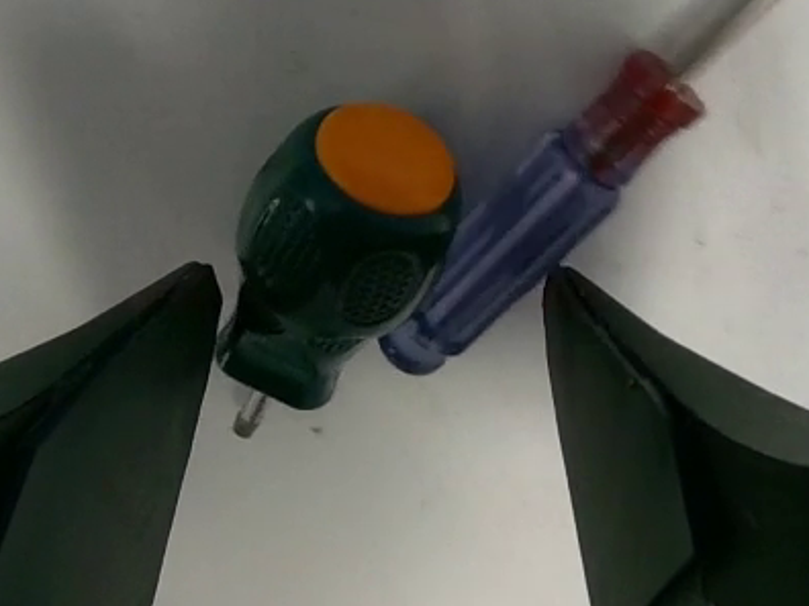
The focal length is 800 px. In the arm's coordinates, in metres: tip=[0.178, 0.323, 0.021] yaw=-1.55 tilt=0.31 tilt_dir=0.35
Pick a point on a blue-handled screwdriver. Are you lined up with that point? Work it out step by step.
Blue-handled screwdriver: pixel (519, 260)
Going straight down, the gripper lands at: (379, 282)
Error right in the picture ≈ 0.025 m
Error up in the picture ≈ 0.007 m
Picture right, in the arm's axes = (cos(yaw), sin(yaw)) = (cos(-1.55), sin(-1.55)) = (0.021, -1.000)
Picture up, in the arm's axes = (-sin(yaw), cos(yaw)) = (1.000, 0.021)
Move = error right × picture right + error up × picture up = 0.025 × (0.021, -1.000) + 0.007 × (1.000, 0.021) = (0.008, -0.025) m
Target = tip + move = (0.178, 0.323) + (0.008, -0.025) = (0.186, 0.298) m
Length of the move = √(0.008² + (-0.025)²) = 0.026 m
Lined up (within 0.02 m)? 0.026 ≥ 0.02, so no
